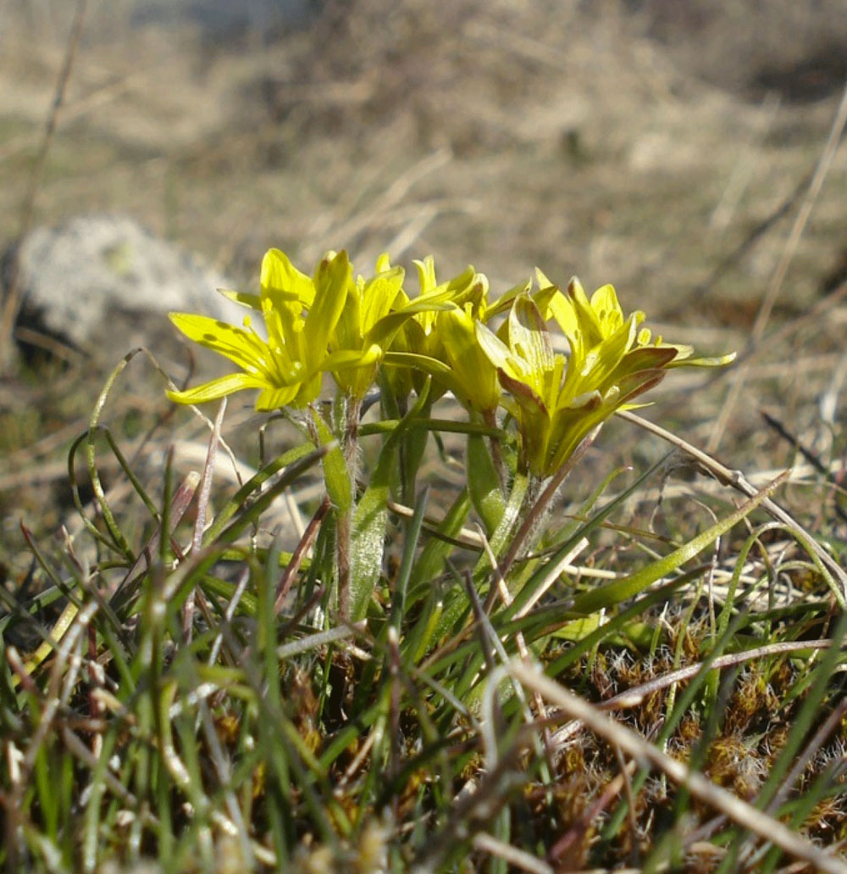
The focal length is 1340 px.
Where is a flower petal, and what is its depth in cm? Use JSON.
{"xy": [217, 388], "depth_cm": 15.5}
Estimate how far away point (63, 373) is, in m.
0.439
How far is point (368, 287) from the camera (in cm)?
16.2
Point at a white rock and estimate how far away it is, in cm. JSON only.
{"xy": [112, 283], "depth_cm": 44.8}
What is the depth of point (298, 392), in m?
0.157
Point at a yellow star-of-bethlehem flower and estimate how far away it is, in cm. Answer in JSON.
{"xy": [574, 375], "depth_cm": 16.1}
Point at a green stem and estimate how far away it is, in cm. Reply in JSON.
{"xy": [545, 501], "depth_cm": 16.2}
